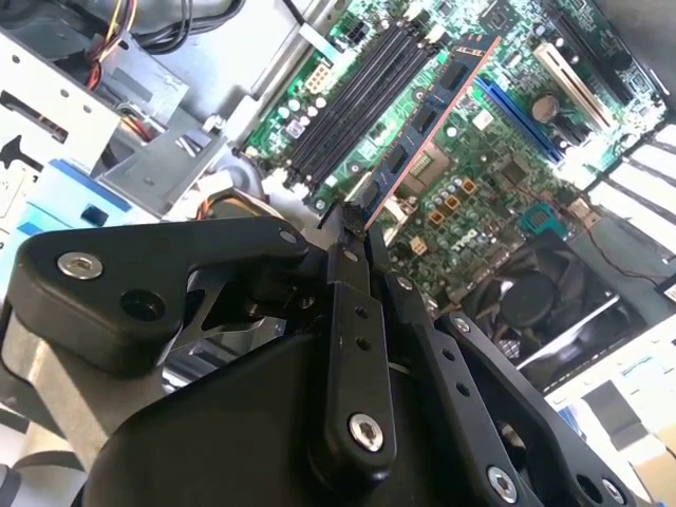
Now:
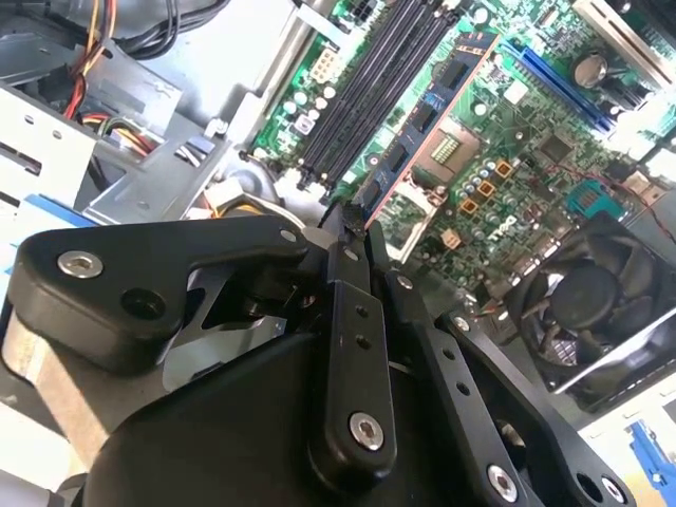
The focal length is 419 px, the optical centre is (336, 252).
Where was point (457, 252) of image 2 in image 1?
[423, 259]
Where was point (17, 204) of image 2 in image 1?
[40, 168]
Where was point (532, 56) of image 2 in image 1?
[498, 90]
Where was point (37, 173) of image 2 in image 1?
[62, 141]
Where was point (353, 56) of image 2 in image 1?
[344, 73]
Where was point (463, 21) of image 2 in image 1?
[441, 54]
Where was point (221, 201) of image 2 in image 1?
[211, 192]
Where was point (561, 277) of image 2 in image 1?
[511, 284]
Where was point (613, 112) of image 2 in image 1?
[562, 145]
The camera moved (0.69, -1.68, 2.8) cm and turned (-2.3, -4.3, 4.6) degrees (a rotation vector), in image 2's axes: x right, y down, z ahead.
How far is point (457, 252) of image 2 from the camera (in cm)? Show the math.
Same point in image 1: (423, 259)
Lens distortion: small
Corrected for the turn = (423, 259) rotated by (2.3, 4.3, -4.6) degrees = (456, 234)
Disparity in y = 234 - 252 = -18 px
Pixels from centre = 234 - 252 = -18 px
Depth = (focal length × move down - pixels from centre × move ahead) / disparity = (419 × (-1.68) - (-18) × 2.8) / (-18) = (-703.92 - (-50.4)) / (-18) = -653.52 / (-18) = 36.3 cm
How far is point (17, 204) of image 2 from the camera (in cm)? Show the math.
Same point in image 1: (40, 168)
Lens distortion: small
Corrected for the turn = (40, 168) rotated by (2.3, 4.3, -4.6) degrees = (77, 177)
Disparity in x = 77 - 17 = 60 px
Pixels from centre = 77 - 336 = -259 px
Depth = (focal length × move right - pixels from centre × move ahead) / disparity = (419 × 0.69 - (-259) × 2.8) / 60 = (289.11 - (-725.2)) / 60 = 1014.31 / 60 = 16.9 cm
